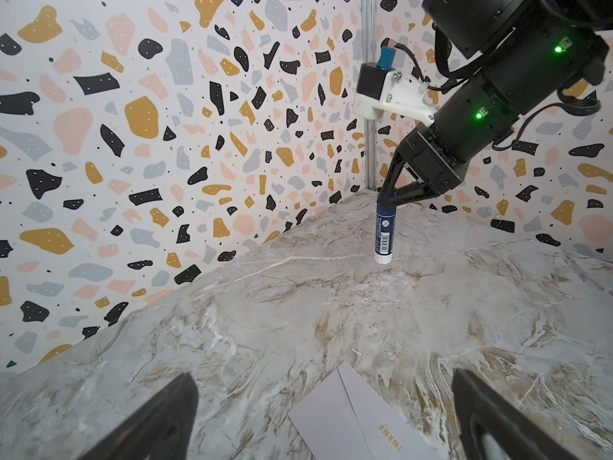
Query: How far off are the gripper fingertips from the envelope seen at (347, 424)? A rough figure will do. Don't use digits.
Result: thirty centimetres
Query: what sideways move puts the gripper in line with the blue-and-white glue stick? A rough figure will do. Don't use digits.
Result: right by eight centimetres
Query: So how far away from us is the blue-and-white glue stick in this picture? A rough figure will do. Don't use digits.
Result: thirty-four centimetres
